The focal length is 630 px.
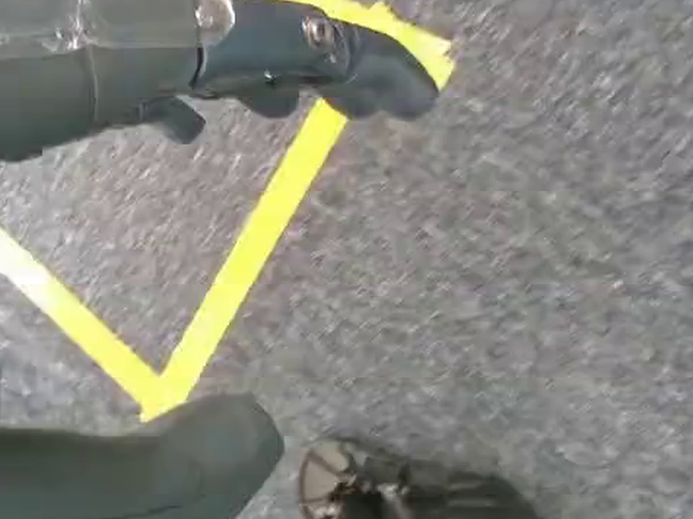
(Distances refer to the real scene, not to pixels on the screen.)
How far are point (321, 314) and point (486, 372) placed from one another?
5.24 inches

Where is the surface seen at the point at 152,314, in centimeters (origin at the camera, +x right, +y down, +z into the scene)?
(-17.4, 4.9, 55.0)

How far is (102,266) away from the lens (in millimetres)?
564

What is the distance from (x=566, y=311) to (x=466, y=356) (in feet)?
0.256

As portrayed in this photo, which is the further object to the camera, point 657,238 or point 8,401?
point 8,401

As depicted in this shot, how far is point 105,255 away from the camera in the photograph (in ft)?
1.845

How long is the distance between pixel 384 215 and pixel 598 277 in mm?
159

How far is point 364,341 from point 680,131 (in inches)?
10.49

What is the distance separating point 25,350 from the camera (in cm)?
59.2

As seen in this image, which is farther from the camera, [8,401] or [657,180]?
[8,401]

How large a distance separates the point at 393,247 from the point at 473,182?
77 millimetres

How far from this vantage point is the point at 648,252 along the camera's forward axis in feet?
1.439

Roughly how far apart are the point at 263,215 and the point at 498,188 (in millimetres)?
188

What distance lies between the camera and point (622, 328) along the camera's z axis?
1.458ft

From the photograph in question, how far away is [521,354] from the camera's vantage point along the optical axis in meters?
0.463

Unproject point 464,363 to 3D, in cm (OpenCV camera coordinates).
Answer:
(8.6, 7.7, 47.5)

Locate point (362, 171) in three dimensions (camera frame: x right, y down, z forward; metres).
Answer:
(0.012, -0.070, 0.494)

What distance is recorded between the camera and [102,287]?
1.852 feet

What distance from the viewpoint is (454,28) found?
0.472 metres

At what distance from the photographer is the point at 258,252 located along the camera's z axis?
519mm
